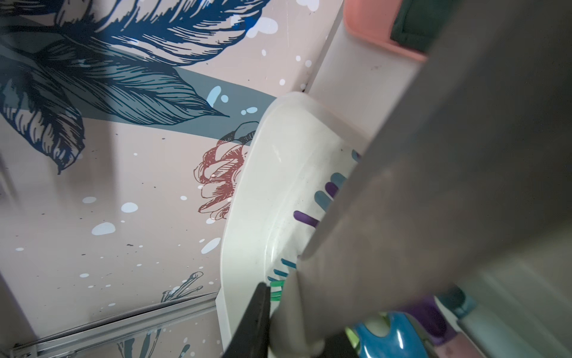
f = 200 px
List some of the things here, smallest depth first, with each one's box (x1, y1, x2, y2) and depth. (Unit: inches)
- dark green cloth: [391, 0, 461, 52]; 5.6 in
- pink plastic tray: [343, 0, 427, 62]; 7.0 in
- white plastic basket: [216, 92, 368, 349]; 9.4 in

